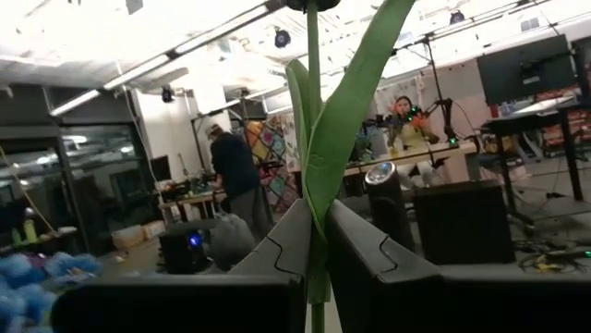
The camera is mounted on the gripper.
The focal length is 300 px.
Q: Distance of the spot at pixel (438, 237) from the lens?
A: 232.0 cm
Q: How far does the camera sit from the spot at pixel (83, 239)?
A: 431.0 cm
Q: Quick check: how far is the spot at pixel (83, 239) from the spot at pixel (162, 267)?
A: 162.2 cm
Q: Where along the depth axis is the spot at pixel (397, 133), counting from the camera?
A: 273.8 cm
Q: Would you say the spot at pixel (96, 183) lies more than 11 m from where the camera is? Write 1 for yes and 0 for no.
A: 0
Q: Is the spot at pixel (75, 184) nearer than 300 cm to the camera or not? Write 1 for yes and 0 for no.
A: 0
